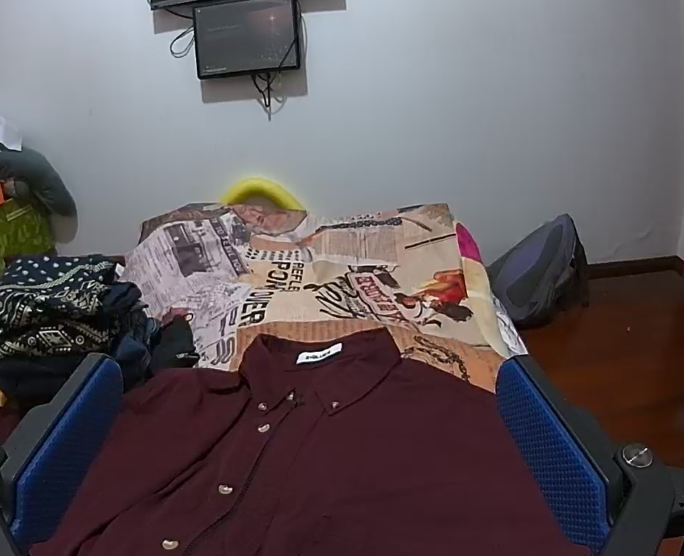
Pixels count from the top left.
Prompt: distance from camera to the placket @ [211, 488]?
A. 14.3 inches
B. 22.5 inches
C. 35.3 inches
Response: A. 14.3 inches

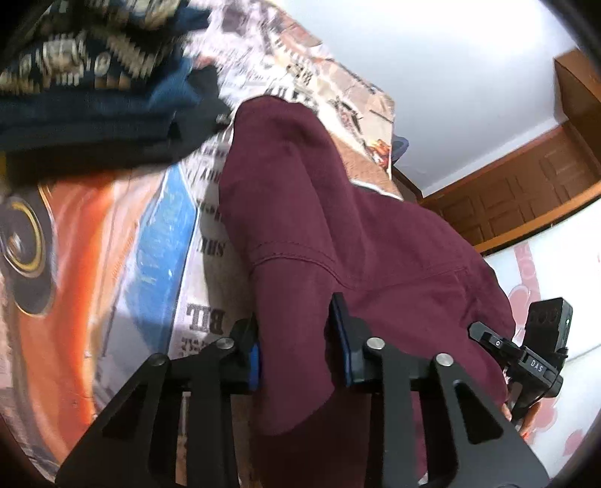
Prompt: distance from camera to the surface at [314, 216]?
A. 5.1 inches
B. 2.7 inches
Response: A. 5.1 inches

